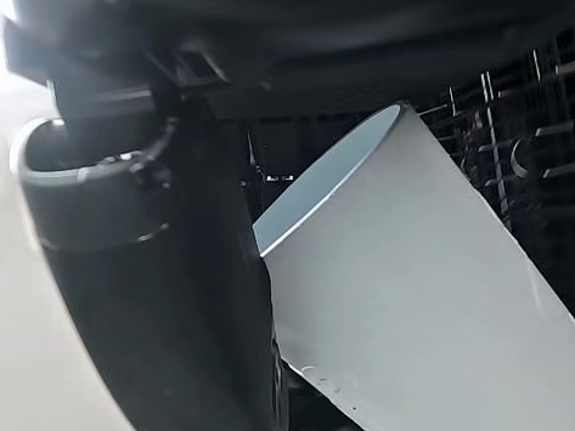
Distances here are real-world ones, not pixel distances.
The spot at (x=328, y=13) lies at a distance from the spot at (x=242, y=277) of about 0.044 meters.
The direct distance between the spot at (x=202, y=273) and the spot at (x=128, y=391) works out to 0.028 meters.
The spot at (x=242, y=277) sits 0.067 meters from the camera.
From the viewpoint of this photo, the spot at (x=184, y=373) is 0.066 meters away.
